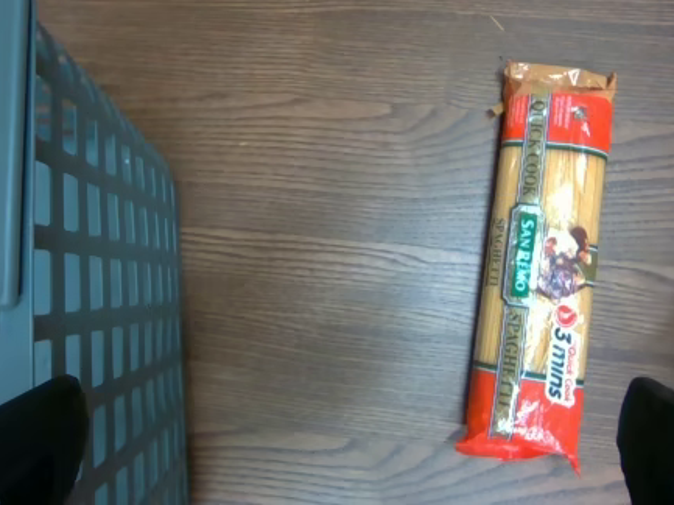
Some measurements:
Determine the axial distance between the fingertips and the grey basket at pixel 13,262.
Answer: The grey basket at pixel 13,262: 72 mm.
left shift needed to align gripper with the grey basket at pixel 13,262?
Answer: Yes
